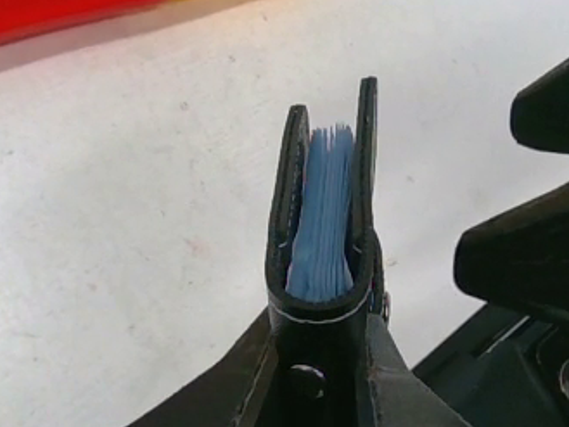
Measured from the camera, the spot at pixel (x=87, y=346) is thirty-two centimetres away.
As the crow flies, the spot at pixel (x=154, y=274) to the spot at pixel (x=440, y=256) is eighteen centimetres.
Of the spot at pixel (x=154, y=274) and the spot at pixel (x=409, y=274), the more remote from the camera is the spot at pixel (x=409, y=274).
The spot at pixel (x=87, y=346) lies at a distance from the spot at pixel (x=137, y=350) of about two centimetres.
By my estimate, the spot at pixel (x=289, y=280) is eleven centimetres from the camera.
From the lens, the spot at pixel (x=40, y=109) is about thirty-four centimetres away.
Of the two, the spot at pixel (x=440, y=256) and the spot at pixel (x=137, y=350), the farther is the spot at pixel (x=440, y=256).
